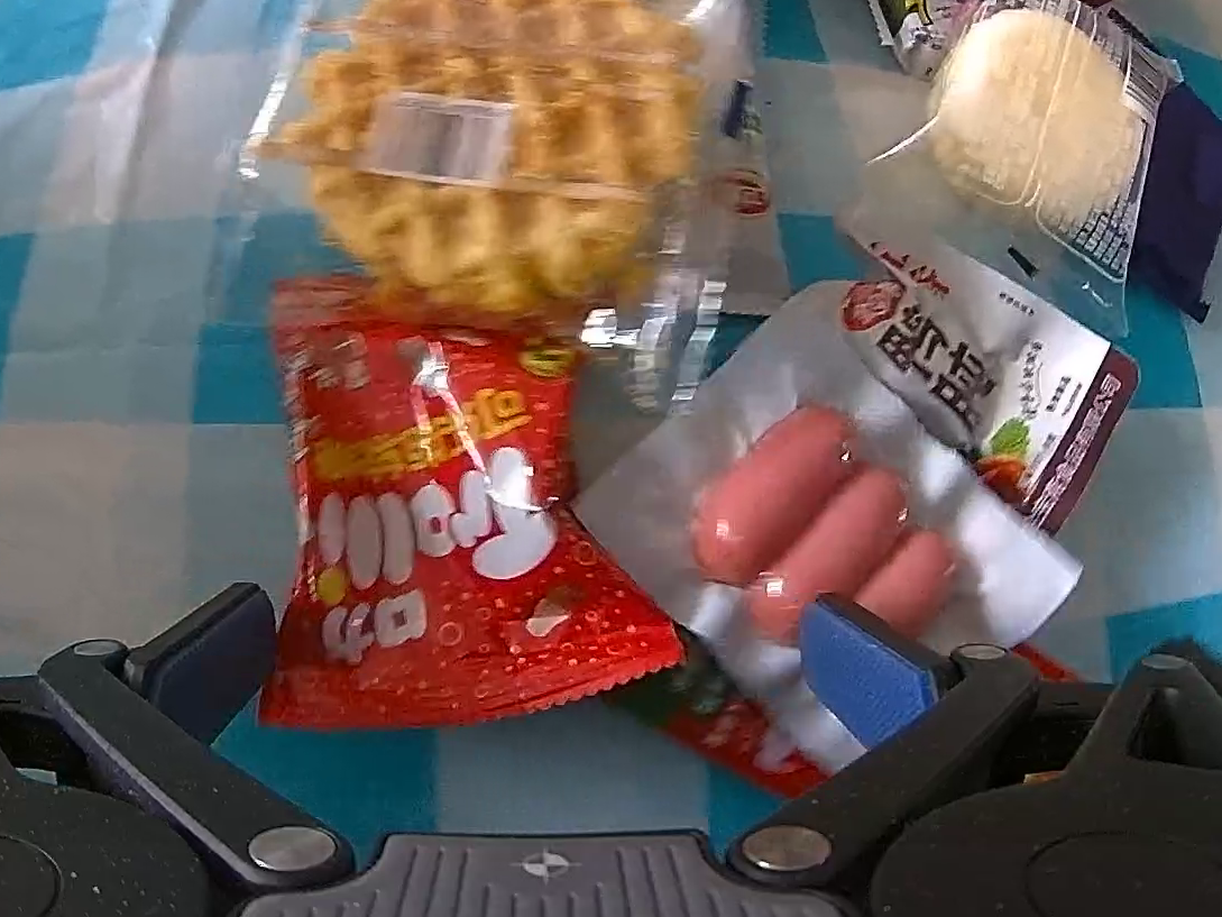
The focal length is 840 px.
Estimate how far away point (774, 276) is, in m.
0.19
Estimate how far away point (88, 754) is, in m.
0.08
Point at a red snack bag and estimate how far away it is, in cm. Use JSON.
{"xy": [449, 594], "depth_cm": 14.8}
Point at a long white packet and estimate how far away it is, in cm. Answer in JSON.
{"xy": [1017, 574], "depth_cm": 15.6}
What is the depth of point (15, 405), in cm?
17.6
